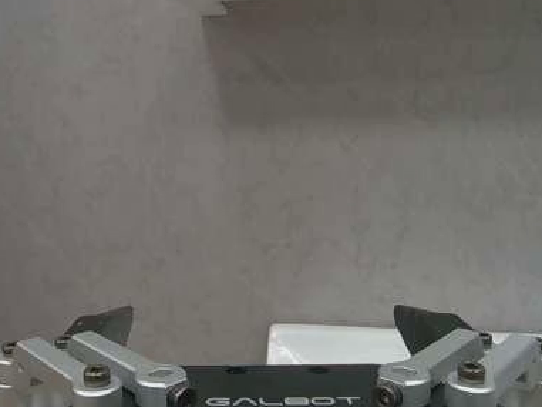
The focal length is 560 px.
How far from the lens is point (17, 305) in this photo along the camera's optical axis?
0.72m

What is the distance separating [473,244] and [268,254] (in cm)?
23.3

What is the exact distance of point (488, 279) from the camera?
653 millimetres

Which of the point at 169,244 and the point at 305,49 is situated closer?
the point at 305,49

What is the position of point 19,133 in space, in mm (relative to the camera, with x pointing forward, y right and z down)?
(674, -313, -88)

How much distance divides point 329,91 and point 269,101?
0.223 feet

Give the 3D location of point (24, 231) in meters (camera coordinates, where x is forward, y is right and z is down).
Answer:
(0.700, -0.316, 0.036)

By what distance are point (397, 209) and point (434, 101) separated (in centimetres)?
12.6

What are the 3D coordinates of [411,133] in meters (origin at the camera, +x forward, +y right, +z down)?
(0.628, 0.155, -0.078)

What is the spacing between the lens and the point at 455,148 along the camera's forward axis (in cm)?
62.7

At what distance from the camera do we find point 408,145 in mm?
631

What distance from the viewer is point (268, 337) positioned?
69.4cm

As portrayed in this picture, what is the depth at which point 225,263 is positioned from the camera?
2.234ft

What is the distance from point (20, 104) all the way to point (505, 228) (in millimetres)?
589

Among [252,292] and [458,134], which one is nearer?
[458,134]

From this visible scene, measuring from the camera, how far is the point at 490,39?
0.60 meters

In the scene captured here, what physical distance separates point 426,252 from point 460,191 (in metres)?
0.08

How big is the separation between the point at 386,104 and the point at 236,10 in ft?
0.65

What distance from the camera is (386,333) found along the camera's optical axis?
66.4 cm

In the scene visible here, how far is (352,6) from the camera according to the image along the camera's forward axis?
607 millimetres
